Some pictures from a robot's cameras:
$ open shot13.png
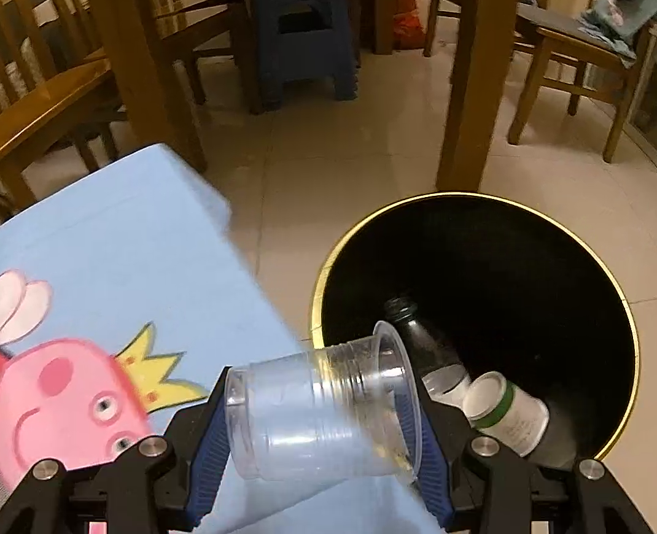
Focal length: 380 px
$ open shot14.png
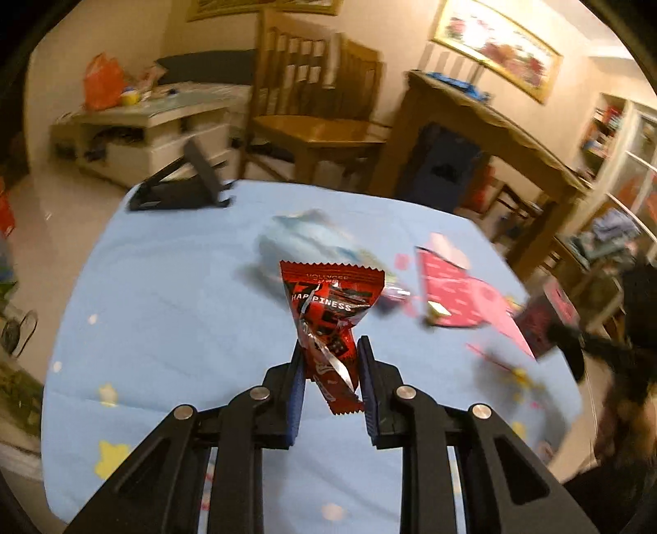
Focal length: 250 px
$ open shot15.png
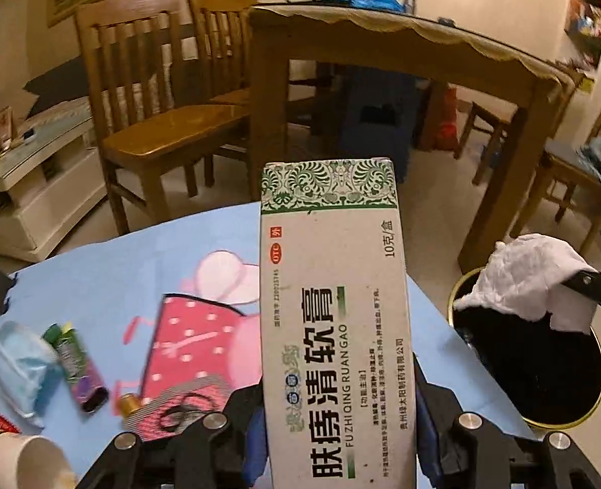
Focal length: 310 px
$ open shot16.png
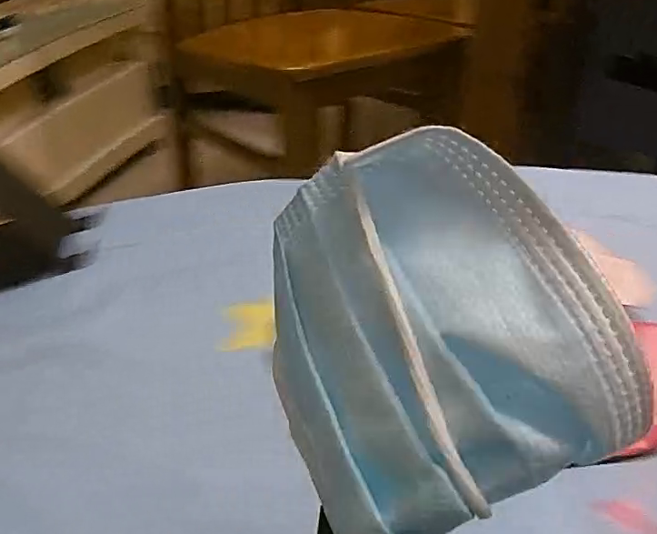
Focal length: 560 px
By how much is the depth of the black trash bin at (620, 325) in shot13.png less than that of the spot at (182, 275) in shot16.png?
99 mm
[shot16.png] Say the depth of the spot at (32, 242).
325 mm
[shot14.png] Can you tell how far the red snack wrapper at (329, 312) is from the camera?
93 mm
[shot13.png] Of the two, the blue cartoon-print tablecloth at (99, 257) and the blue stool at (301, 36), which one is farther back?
The blue stool
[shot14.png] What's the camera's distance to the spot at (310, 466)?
132 mm
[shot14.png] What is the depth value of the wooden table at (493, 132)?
619 mm
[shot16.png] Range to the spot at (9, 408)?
245 mm
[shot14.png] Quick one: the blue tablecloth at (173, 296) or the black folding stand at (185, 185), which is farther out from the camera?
The black folding stand
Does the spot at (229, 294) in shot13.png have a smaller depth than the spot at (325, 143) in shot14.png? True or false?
True
